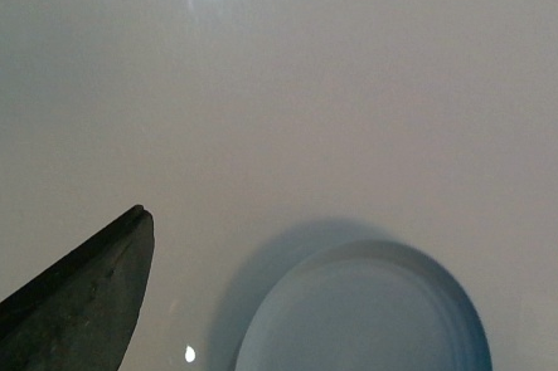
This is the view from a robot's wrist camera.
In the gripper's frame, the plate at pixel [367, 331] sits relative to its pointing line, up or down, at 0.25 meters down.
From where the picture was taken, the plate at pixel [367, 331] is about 0.37 meters away.
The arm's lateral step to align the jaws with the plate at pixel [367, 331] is 0.03 meters right.
